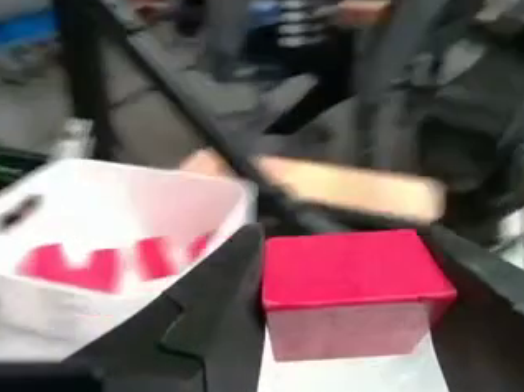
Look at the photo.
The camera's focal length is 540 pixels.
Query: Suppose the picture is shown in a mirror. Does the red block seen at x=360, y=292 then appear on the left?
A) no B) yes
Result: B
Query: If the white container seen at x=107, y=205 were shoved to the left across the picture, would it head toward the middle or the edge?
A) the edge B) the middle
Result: A
